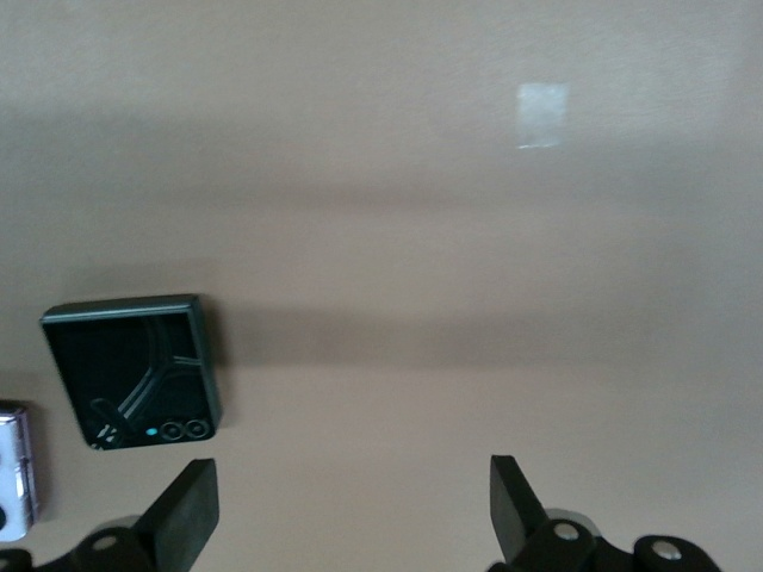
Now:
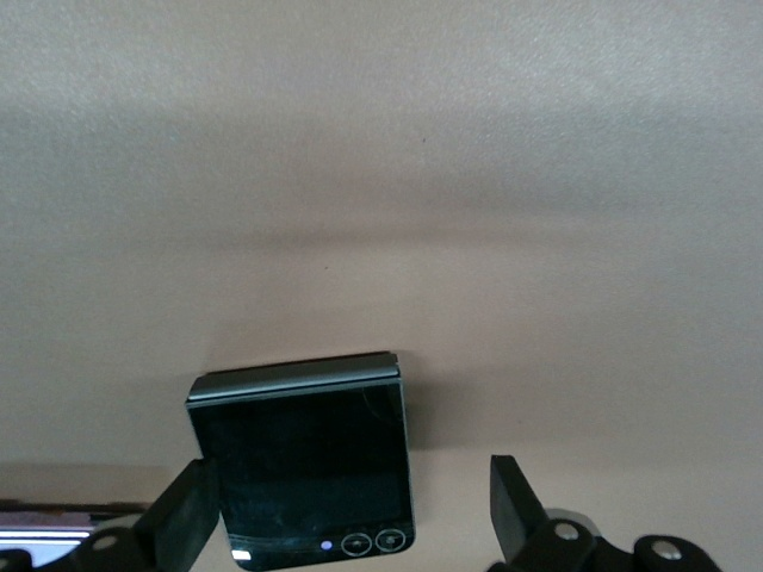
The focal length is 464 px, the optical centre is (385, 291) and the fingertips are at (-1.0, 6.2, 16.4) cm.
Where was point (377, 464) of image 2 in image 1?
[180, 370]
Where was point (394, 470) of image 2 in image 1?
[194, 376]
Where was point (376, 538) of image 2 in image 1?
[185, 426]
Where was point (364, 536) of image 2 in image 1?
[176, 425]
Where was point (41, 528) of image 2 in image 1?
out of view
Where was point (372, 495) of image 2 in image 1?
[180, 394]
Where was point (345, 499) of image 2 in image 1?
[160, 397]
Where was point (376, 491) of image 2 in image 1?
[182, 392]
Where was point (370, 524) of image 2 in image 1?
[180, 417]
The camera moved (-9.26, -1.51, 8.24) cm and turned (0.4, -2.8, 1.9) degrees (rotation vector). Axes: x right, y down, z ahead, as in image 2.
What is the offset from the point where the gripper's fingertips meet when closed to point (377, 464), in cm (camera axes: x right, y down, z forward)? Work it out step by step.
Same point in image 1: (180, 370)
Lens distortion: small
Corrected for the turn = (180, 370) rotated by (-0.4, 2.8, -1.9) degrees = (209, 378)
Disparity in x = 209 - 377 = -168 px
Pixels from centre = 209 - 385 = -176 px
Depth = (focal length × move right - pixels from centre × move ahead) / disparity = (464 × (-9.26) - (-176) × 8.24) / (-168) = (-4296.64 - (-1450.24)) / (-168) = -2846.4 / (-168) = 16.9 cm
Right of the camera = (x - centre x) × depth / focal length = (377 - 385) × 16.9 / 464 = -0.3 cm
Down from the camera = (y - centre y) × depth / focal length = (464 - 291) × 16.9 / 464 = 6.3 cm
From the fingertips = (right, down, depth) - fingertips = (-0.3, 6.3, 16.9) - (-1.0, 6.2, 16.4) = (0.7, 0.1, 0.5) cm
Would closing now pinch that exact spot? maybe
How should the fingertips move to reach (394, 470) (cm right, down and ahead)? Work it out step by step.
Same point in image 1: (194, 376)
Lens distortion: small
Corrected for the turn = (194, 376) rotated by (-0.4, 2.8, -1.9) degrees = (223, 384)
Disparity in x = 223 - 394 = -171 px
Pixels from centre = 223 - 385 = -162 px
Depth = (focal length × move right - pixels from centre × move ahead) / disparity = (464 × (-9.26) - (-162) × 8.24) / (-171) = (-4296.64 - (-1334.88)) / (-171) = -2961.76 / (-171) = 17.3 cm
Right of the camera = (x - centre x) × depth / focal length = (394 - 385) × 17.3 / 464 = 0.3 cm
Down from the camera = (y - centre y) × depth / focal length = (470 - 291) × 17.3 / 464 = 6.7 cm
From the fingertips = (right, down, depth) - fingertips = (0.3, 6.7, 17.3) - (-1.0, 6.2, 16.4) = (1.3, 0.5, 0.9) cm
Would closing now pinch that exact spot? maybe
